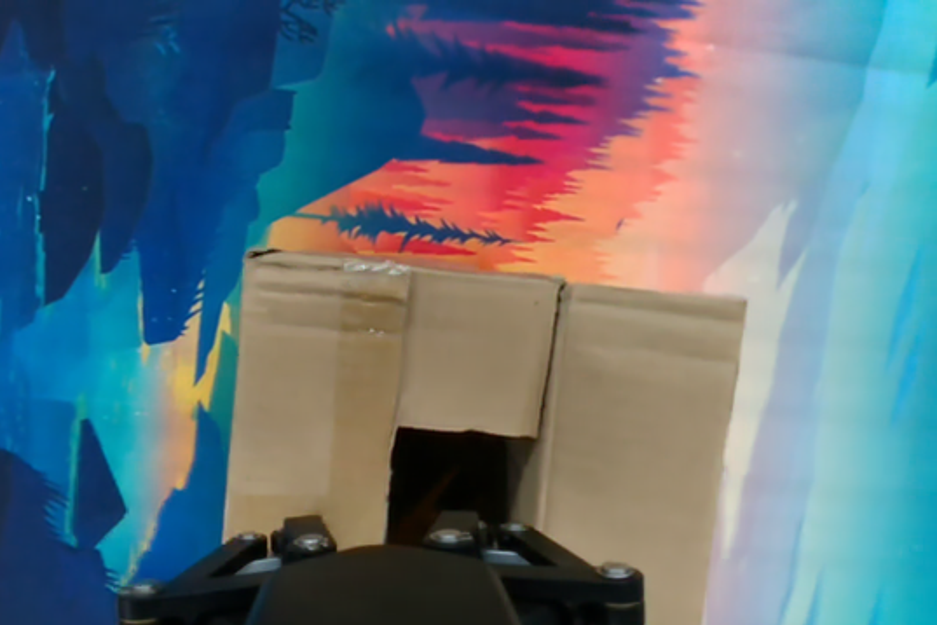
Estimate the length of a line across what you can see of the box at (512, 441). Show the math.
Real span ≈ 14.4 cm
Edge pixels: (234, 409), (721, 466)
Span in the image = √((721 − 234)² + (466 − 409)²) = 490 px
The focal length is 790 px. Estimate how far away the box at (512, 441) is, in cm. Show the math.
Distance = focal length × real span ÷ span in the image = 790 × 14.4 ÷ 490 = 23.2 cm
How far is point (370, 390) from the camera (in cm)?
23.0
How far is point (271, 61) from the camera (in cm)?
39.2
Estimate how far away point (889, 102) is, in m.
0.401
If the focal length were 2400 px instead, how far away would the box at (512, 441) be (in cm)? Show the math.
Distance = focal length × real span ÷ span in the image = 2400 × 14.4 ÷ 490 = 70.5 cm
